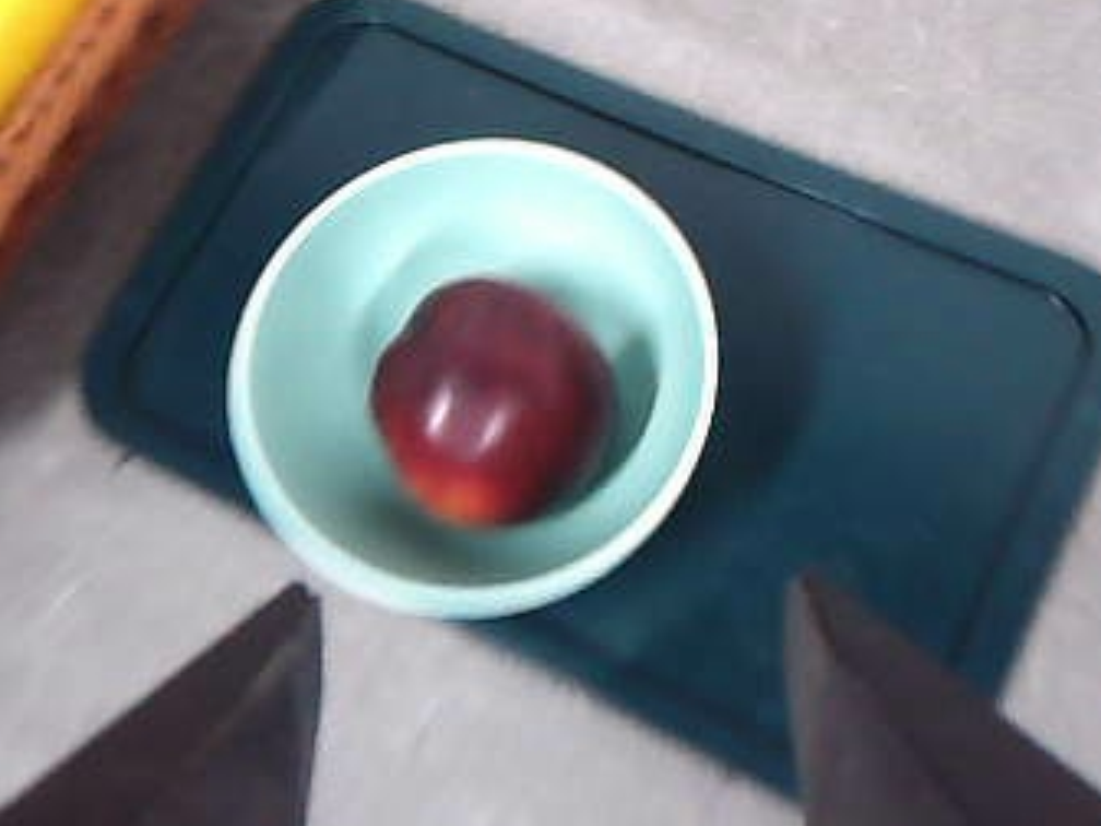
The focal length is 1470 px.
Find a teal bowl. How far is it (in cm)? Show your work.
Location: (539, 214)
Edges: (366, 594), (584, 158)
Size in pixels = √((584 − 366)² + (594 − 158)²) = 487 px
Physical size ≈ 12.1 cm
Depth = focal length × physical size ÷ size in pixels = 1470 × 12.1 ÷ 487 = 36.5 cm
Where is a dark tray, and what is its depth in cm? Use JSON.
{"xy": [925, 375], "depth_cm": 40.1}
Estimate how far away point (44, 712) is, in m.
0.40
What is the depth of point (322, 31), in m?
0.46
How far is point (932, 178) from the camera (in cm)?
42.4
